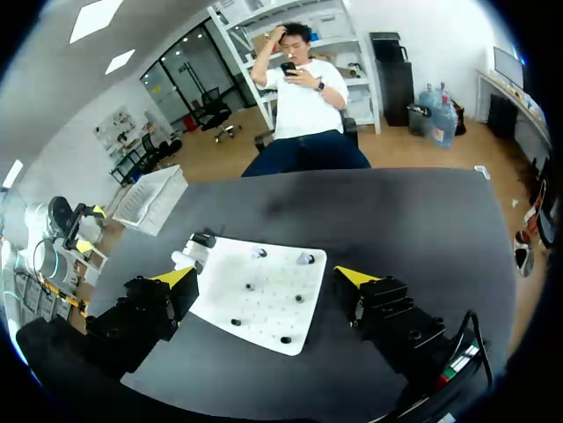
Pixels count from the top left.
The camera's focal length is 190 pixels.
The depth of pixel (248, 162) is 2120 mm.
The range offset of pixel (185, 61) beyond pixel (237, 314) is 2665 mm.
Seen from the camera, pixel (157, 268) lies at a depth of 389 mm.
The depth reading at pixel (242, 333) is 222 mm.
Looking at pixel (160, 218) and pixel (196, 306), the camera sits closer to pixel (196, 306).
